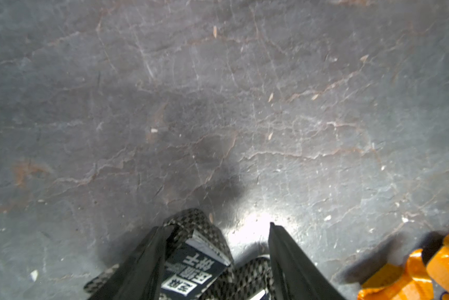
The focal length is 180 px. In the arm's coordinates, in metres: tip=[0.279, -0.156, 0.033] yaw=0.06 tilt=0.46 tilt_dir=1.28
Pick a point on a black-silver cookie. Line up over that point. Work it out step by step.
Black-silver cookie: at (194, 262)
Where the gripper would land: (211, 228)
Offset right in the picture ≈ -0.011 m
Offset up in the picture ≈ -0.012 m
Picture right, in the arm's axes = (cos(yaw), sin(yaw)) = (cos(0.06), sin(0.06)) = (0.998, 0.060)
Picture up, in the arm's axes = (-sin(yaw), cos(yaw)) = (-0.060, 0.998)
Move = offset right × picture right + offset up × picture up = -0.011 × (0.998, 0.060) + (-0.012) × (-0.060, 0.998) = (-0.010, -0.013) m
New position = tip + move = (0.279, -0.156) + (-0.010, -0.013) = (0.269, -0.169) m
Distance to move = √((-0.010)² + (-0.013)²) = 0.016 m
Lined up to begin with (within 0.02 m)? 0.016 < 0.02, so yes
